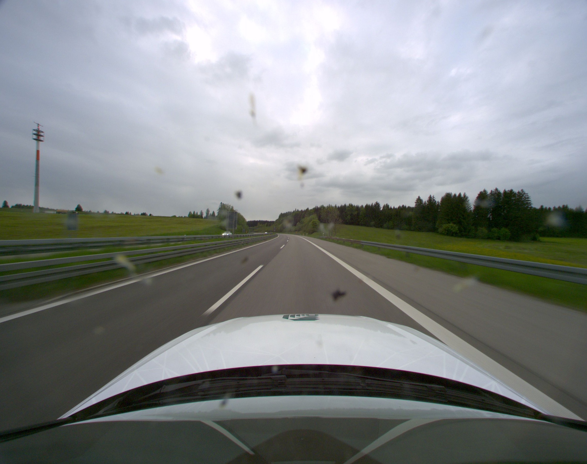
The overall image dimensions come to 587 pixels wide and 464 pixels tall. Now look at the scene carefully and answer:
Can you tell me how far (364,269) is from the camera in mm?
8743

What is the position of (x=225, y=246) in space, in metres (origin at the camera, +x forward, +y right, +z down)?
(19.04, -6.26, 1.39)

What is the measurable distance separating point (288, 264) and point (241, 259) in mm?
4260

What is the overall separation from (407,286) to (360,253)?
32.1 feet

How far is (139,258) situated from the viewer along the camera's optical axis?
28.8 feet

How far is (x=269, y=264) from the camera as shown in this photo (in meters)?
10.6

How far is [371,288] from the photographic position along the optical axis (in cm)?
577

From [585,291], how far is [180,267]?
1284 cm

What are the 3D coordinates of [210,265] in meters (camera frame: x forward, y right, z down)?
(10.73, -4.25, 1.70)

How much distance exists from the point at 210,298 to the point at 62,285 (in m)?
4.31

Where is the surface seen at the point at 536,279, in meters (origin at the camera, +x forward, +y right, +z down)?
(5.57, 6.06, 1.23)

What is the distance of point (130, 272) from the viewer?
8097 millimetres

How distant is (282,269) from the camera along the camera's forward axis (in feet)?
30.2

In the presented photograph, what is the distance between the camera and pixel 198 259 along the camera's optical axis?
13.1 meters

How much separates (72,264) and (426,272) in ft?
38.5

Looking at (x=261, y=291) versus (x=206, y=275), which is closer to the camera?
(x=261, y=291)

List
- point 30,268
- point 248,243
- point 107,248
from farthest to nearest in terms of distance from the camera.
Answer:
point 248,243, point 107,248, point 30,268

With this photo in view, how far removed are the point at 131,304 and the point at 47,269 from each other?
11.5ft

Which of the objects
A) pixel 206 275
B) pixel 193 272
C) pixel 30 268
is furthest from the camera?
pixel 193 272

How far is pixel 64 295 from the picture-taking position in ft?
18.5

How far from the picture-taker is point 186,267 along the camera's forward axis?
408 inches

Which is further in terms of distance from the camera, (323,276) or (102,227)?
(102,227)

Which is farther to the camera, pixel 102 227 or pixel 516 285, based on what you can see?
pixel 102 227
